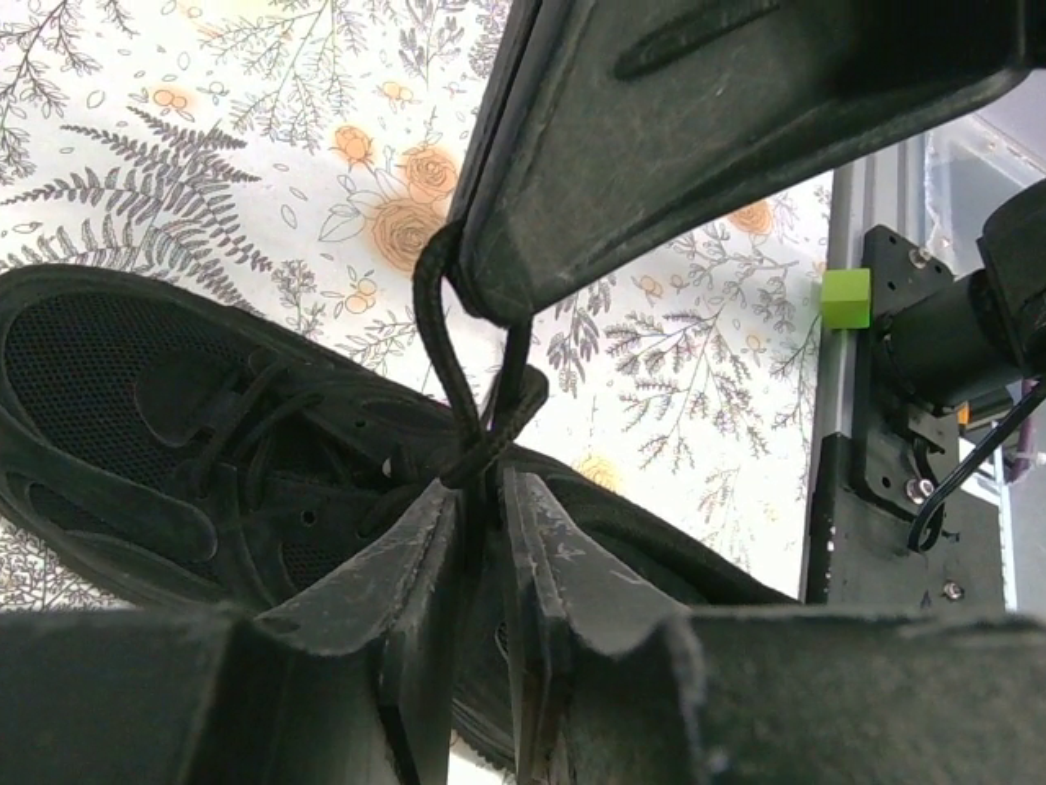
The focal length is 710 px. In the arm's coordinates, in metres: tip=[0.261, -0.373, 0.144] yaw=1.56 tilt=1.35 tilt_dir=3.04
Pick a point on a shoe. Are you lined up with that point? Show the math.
Shoe: at (206, 457)
Going straight down, the gripper lands at: (356, 596)
Gap right in the image ≈ -0.057 m
Gap up in the image ≈ 0.018 m
Image right, in the arm's axes = (cos(yaw), sin(yaw)) = (cos(1.56), sin(1.56)) = (0.011, 1.000)
Image up, in the arm's axes = (-sin(yaw), cos(yaw)) = (-1.000, 0.011)
Move = gap right × image right + gap up × image up = -0.057 × (0.011, 1.000) + 0.018 × (-1.000, 0.011) = (-0.019, -0.057) m
New position = tip + move = (0.261, -0.373) + (-0.019, -0.057) = (0.242, -0.430) m
Length of the move = √((-0.019)² + (-0.057)²) = 0.060 m
Lined up (within 0.02 m)? 0.060 ≥ 0.02, so no
